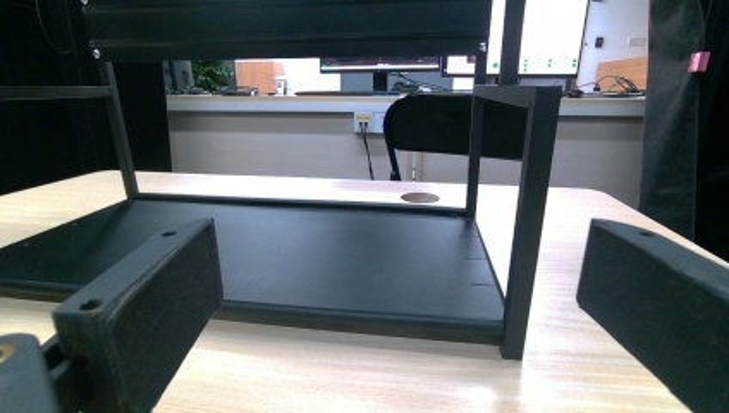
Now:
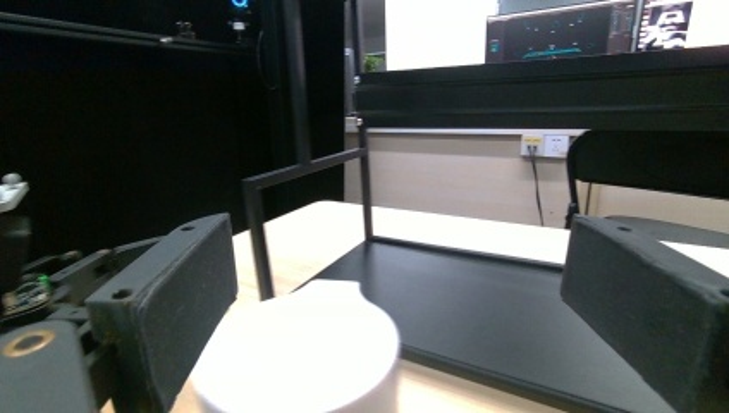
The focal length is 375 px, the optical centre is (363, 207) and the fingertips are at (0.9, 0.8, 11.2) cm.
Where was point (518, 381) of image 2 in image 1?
[307, 309]
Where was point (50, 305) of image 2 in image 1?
out of view
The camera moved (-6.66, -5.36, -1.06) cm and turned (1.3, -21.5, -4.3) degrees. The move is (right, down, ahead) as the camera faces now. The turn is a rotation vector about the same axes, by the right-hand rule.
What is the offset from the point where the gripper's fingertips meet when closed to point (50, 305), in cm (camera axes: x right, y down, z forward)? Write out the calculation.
Match in image 1: out of view, so can't triangulate
Estimated depth ≈ 18.9 cm
Right of the camera = (x − centre x) × depth ÷ focal length = (50 − 363) × 18.9 ÷ 375 = -15.8 cm
Down from the camera = (y − centre y) × depth ÷ focal length = (305 − 207) × 18.9 ÷ 375 = 4.9 cm
Offset = (right, down, depth) − fingertips = (-15.8, 4.9, 18.9) − (0.9, 0.8, 11.2) = (-16.7, 4.1, 7.7) cm
Between the fingers? no
